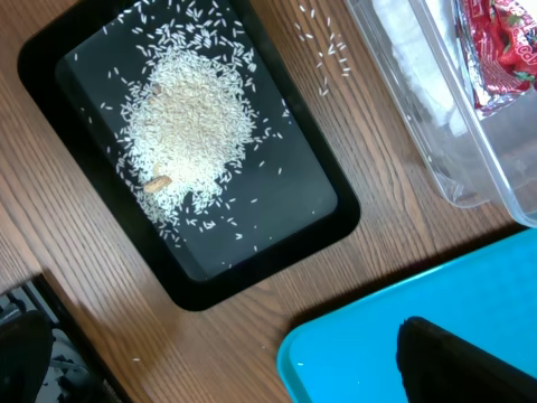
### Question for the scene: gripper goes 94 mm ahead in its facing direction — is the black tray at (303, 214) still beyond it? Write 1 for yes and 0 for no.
1

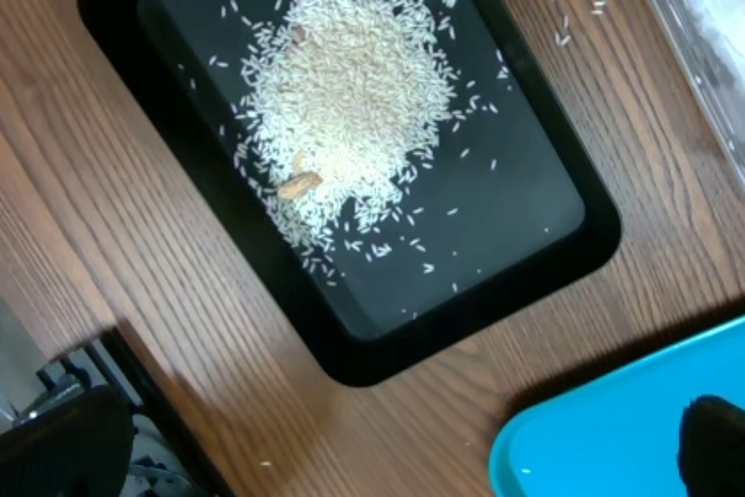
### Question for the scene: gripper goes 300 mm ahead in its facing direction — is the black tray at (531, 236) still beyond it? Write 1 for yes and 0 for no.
0

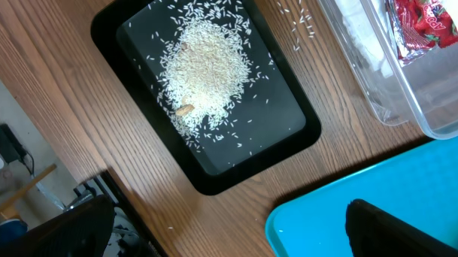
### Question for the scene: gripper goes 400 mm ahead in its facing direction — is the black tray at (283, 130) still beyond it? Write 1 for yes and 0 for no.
0

